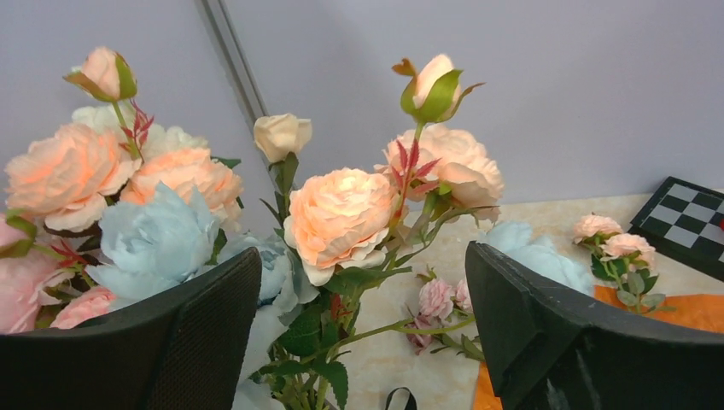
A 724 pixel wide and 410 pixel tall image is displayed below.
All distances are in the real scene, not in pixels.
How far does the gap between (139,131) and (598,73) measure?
624 millimetres

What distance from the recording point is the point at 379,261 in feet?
0.643

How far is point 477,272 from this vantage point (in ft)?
0.452

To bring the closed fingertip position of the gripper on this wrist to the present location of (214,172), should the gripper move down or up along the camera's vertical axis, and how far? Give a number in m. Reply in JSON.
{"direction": "up", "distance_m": 0.041}

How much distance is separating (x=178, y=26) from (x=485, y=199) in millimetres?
449

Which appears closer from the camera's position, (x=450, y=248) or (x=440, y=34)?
(x=440, y=34)

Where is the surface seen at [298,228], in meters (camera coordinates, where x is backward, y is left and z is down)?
(-0.197, 0.037, 0.013)

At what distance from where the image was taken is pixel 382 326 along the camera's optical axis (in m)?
0.607

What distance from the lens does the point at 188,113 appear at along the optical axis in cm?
46.1

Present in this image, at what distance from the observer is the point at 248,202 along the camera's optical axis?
609 millimetres

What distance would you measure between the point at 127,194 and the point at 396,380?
45.6 cm

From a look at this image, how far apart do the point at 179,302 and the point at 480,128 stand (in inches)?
24.85

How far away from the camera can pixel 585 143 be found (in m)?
0.653

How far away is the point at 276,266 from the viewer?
0.638 feet

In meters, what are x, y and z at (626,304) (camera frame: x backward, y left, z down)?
(-0.536, -0.379, 0.146)

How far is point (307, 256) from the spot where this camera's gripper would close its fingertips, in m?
0.049

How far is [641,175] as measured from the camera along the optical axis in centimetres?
69.0

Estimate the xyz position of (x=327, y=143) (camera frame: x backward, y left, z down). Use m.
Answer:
(-0.690, 0.076, -0.116)

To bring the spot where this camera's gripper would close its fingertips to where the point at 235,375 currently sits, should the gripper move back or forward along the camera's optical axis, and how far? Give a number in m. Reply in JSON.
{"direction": "back", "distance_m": 0.031}

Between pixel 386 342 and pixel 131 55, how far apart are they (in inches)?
19.95

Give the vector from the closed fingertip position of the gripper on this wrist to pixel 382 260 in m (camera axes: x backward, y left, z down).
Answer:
(-0.050, -0.008, 0.010)

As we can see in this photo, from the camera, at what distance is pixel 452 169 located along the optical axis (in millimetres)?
194

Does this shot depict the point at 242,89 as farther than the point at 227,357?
Yes

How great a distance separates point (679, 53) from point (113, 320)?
0.734m

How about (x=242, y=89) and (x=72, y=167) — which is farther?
(x=242, y=89)

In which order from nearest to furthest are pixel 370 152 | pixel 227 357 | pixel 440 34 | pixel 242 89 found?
pixel 227 357, pixel 440 34, pixel 242 89, pixel 370 152

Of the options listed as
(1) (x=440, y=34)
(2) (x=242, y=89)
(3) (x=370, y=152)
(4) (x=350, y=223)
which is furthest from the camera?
(3) (x=370, y=152)
